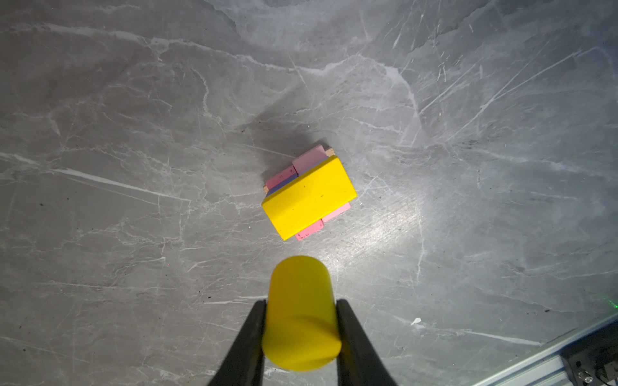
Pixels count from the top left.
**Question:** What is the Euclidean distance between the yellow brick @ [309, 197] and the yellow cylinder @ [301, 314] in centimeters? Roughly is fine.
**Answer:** 8 cm

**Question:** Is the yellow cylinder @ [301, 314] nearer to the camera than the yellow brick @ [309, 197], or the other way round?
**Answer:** The yellow cylinder

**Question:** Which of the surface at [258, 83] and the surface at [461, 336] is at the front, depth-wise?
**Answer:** The surface at [258, 83]

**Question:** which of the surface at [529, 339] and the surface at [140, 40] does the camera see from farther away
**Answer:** The surface at [529, 339]

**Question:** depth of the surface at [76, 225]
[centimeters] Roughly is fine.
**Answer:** 23 cm

